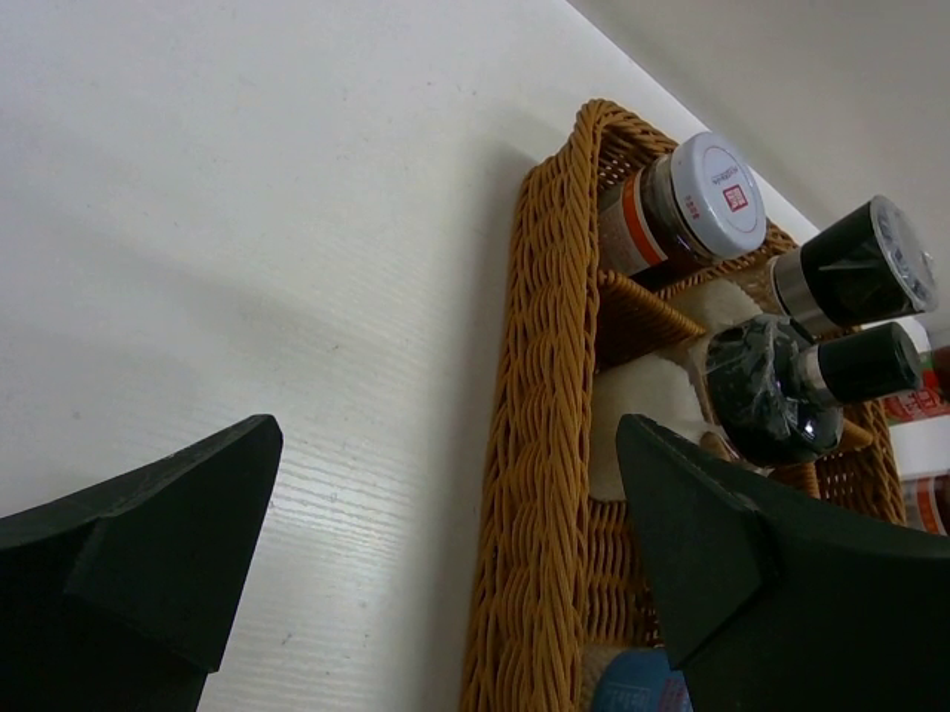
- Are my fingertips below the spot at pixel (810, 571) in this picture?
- no
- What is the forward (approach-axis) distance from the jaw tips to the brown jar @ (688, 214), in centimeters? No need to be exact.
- approx. 14 cm
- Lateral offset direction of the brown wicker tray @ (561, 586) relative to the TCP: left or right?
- right
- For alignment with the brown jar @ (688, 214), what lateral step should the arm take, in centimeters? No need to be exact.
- 11 cm right
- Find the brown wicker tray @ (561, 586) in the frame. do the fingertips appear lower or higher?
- higher
